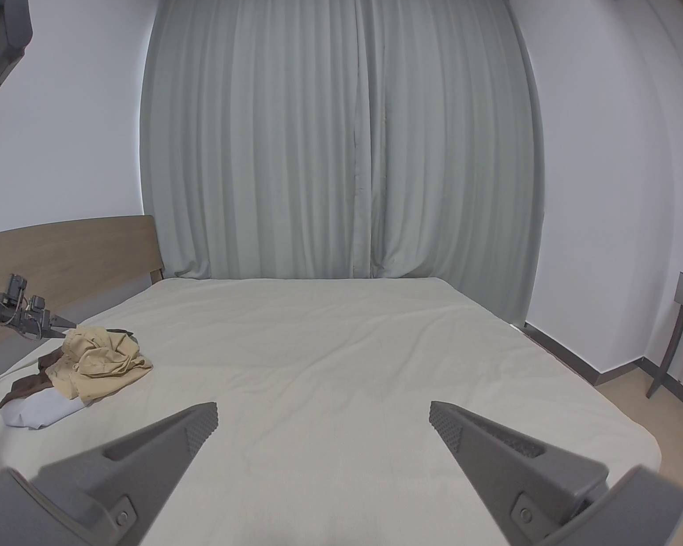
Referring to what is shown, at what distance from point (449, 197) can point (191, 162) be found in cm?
167.9

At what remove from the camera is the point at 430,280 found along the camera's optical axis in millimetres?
1419

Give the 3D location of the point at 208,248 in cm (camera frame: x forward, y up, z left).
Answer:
(139.8, 17.6, 89.7)

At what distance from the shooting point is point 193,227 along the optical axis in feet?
4.447

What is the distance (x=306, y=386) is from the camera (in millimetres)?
484

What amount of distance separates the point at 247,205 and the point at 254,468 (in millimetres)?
1388

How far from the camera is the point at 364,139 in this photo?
1.246 meters

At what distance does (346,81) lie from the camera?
1.200m

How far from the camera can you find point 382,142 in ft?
4.216

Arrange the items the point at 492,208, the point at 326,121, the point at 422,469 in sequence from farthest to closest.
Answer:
the point at 492,208 > the point at 326,121 > the point at 422,469

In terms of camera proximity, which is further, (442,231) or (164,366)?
(442,231)

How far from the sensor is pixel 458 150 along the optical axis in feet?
4.215

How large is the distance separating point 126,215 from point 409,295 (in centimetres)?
182.4

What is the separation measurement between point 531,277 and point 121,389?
2267 millimetres

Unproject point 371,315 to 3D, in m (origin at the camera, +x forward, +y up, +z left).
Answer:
(0.904, -0.168, -0.123)

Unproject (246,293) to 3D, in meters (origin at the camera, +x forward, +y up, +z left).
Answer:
(1.142, -0.106, 0.503)

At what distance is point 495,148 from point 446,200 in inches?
20.93

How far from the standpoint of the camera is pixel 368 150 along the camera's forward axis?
1.268 meters

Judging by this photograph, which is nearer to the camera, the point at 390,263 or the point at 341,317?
the point at 341,317

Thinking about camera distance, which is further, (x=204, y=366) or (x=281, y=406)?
(x=204, y=366)

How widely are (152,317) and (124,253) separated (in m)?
0.626

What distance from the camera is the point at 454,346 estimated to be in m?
0.669

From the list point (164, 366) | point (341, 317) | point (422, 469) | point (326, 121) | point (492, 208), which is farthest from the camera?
point (492, 208)
